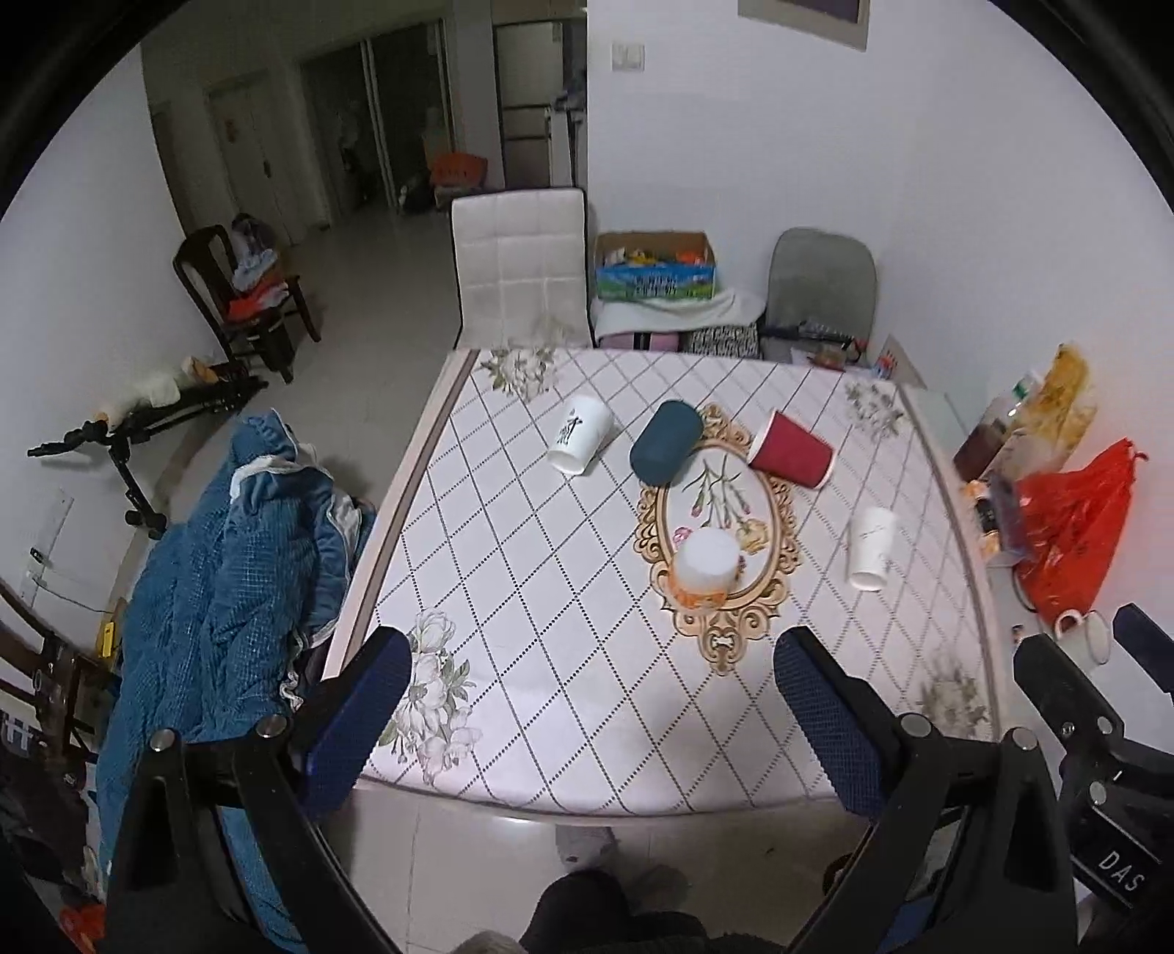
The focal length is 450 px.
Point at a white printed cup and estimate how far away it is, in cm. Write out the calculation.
Pixel: (580, 434)
Opposite edges: (568, 475), (599, 399)
Span in the image = sqrt((599 - 568)^2 + (475 - 399)^2) = 82 px
True span: about 11.1 cm
Depth = focal length * true span / span in the image = 450 * 11.1 / 82 = 60.9 cm
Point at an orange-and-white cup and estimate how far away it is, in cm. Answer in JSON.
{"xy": [706, 563], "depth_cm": 42.7}
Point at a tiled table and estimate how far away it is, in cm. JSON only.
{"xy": [514, 588], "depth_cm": 51.4}
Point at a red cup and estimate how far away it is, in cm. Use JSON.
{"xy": [791, 450], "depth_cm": 55.4}
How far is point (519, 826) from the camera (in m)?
0.901
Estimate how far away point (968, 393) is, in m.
0.809
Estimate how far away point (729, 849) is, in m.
0.841
